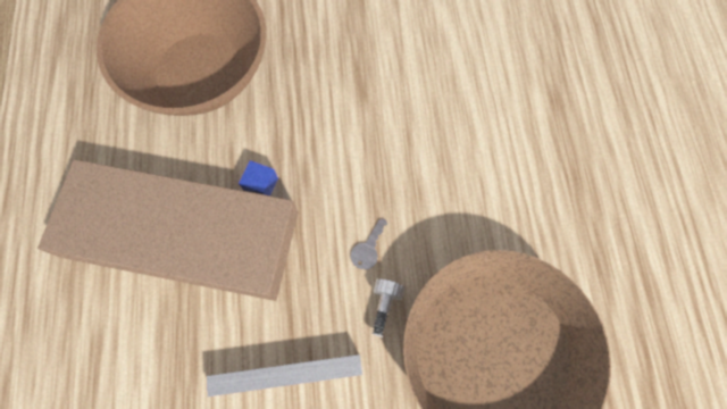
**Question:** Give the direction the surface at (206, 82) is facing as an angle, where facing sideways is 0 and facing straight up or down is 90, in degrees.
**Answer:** 90

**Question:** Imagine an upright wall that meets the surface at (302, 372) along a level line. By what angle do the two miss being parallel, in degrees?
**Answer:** 90

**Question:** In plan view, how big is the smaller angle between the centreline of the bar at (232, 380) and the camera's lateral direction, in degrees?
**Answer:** 8

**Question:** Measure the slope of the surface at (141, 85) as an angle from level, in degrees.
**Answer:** 59

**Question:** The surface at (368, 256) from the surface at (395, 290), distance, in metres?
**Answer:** 0.042

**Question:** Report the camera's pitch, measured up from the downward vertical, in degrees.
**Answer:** 18

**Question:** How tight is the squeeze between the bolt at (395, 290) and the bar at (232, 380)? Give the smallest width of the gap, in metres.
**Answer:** 0.018

